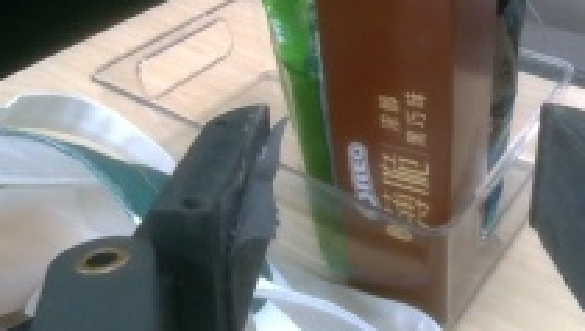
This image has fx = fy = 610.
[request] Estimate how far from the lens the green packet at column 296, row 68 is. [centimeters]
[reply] 25.0
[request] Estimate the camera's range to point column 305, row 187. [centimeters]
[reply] 28.8
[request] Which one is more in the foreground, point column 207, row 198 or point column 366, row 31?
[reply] point column 207, row 198
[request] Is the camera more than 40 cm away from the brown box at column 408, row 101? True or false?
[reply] false
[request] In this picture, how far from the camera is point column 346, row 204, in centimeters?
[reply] 27.2
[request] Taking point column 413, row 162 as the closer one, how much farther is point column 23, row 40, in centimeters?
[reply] 111.6
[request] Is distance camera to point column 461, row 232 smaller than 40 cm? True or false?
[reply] true
